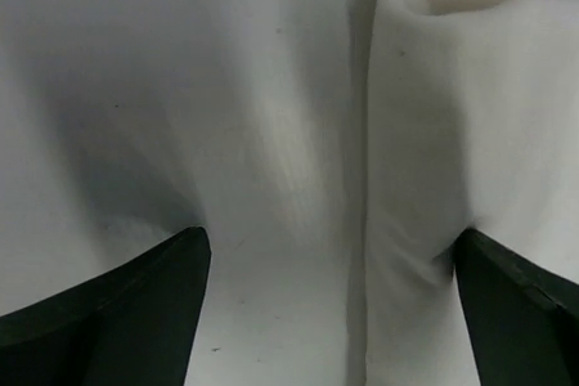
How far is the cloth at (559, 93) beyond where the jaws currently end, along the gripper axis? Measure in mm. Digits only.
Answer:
16
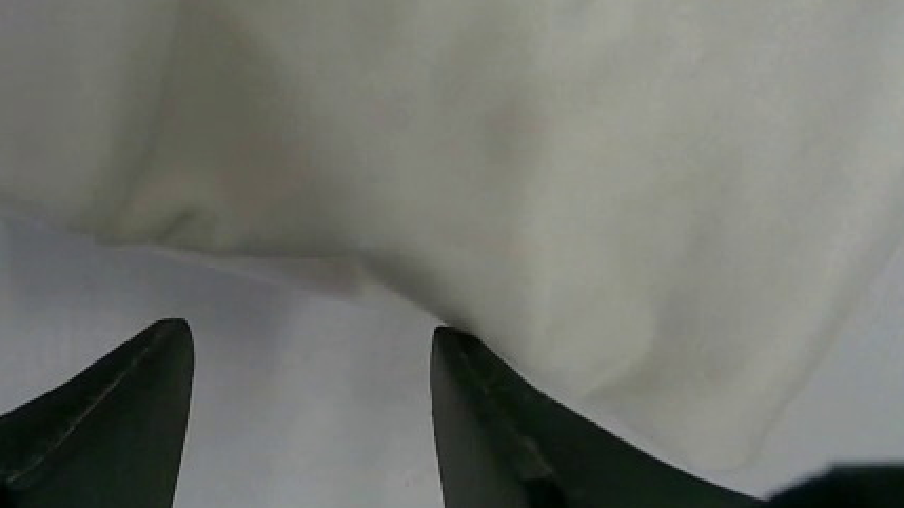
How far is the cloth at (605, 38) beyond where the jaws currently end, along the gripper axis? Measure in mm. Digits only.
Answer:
68
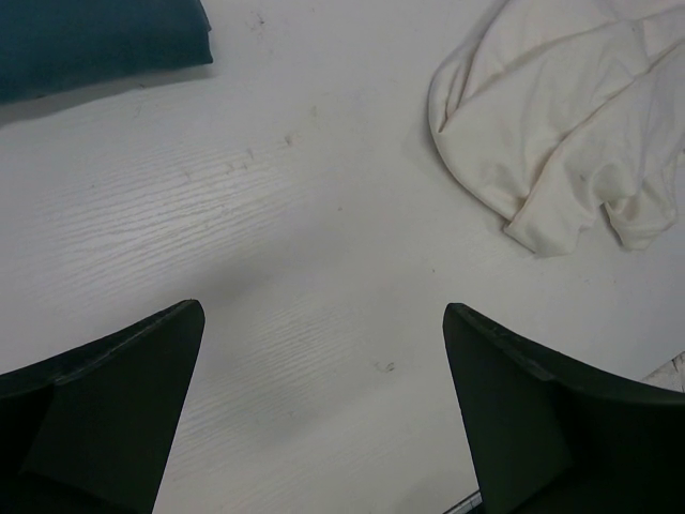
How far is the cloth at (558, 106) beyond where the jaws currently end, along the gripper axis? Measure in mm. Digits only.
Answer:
239
